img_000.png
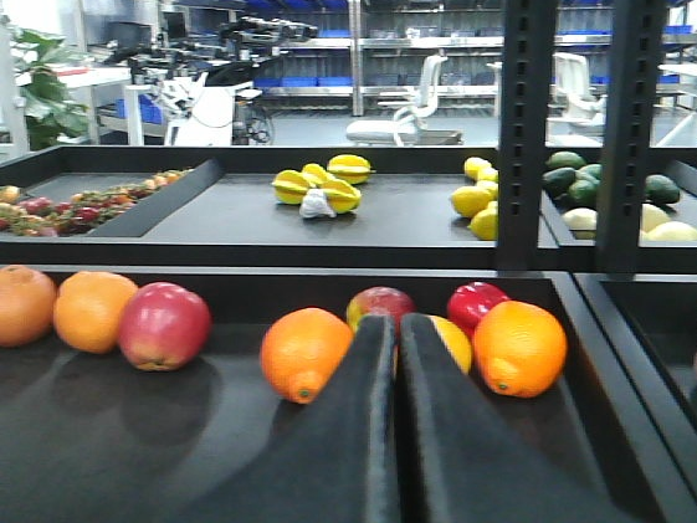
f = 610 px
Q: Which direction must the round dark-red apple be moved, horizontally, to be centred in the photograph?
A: right
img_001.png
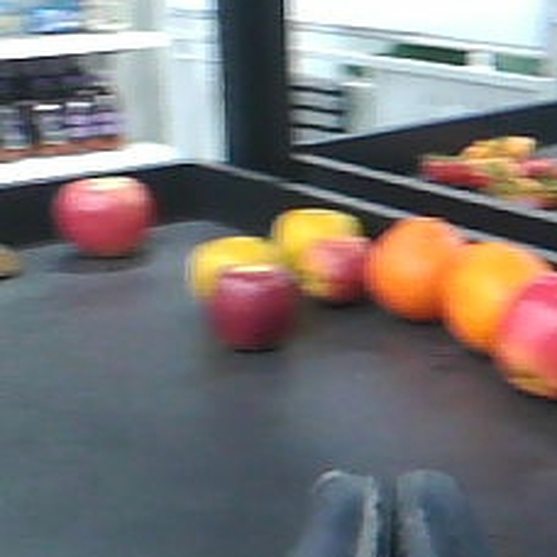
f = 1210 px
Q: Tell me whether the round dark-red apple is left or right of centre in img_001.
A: left
